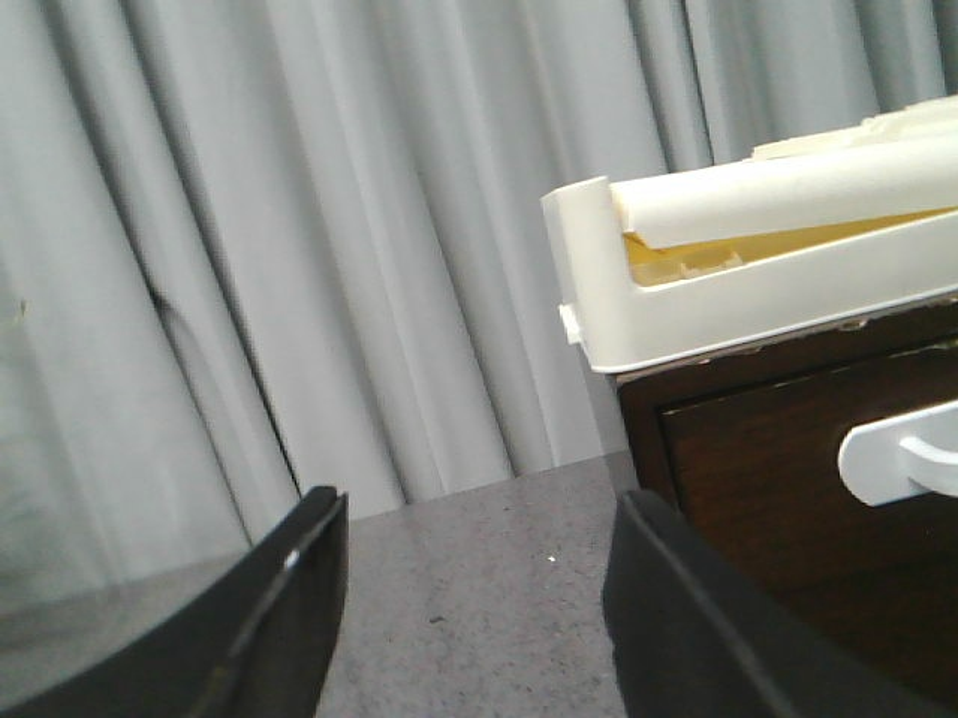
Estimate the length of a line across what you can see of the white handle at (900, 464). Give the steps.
Physical span: about 3.0 cm
Endpoints: (895, 415), (904, 499)
Span in pixels = sqrt((904 - 895)^2 + (499 - 415)^2) = 84 px
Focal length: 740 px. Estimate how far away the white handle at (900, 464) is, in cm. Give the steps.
Depth = focal length * physical span / span in pixels = 740 * 3.0 / 84 = 26.4 cm
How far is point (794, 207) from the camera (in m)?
0.267
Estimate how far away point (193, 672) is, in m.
0.066
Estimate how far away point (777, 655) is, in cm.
7.1
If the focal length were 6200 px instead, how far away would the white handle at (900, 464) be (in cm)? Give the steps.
Depth = focal length * physical span / span in pixels = 6200 * 3.0 / 84 = 221.4 cm
